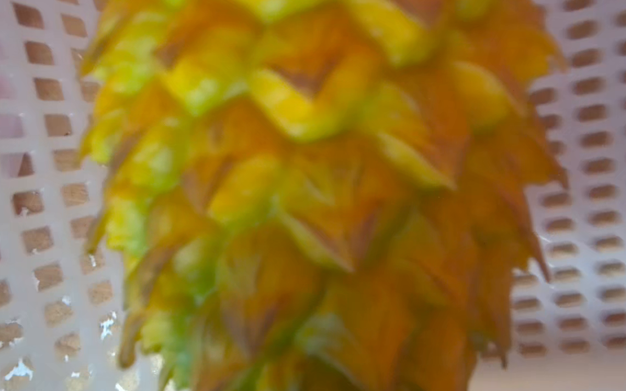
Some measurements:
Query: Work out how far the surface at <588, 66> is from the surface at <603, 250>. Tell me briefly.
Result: Just about 0.067 meters.
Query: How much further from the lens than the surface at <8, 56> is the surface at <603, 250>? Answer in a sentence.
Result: Depth difference is 0.041 meters.
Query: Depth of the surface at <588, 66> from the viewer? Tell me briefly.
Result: Approximately 0.138 meters.
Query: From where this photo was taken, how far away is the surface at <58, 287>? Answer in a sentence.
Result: The camera is 0.110 meters from the surface at <58, 287>.
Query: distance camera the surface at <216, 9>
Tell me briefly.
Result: 0.063 meters, roughly.
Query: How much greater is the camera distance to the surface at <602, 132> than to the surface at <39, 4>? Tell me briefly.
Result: 0.029 meters, approximately.
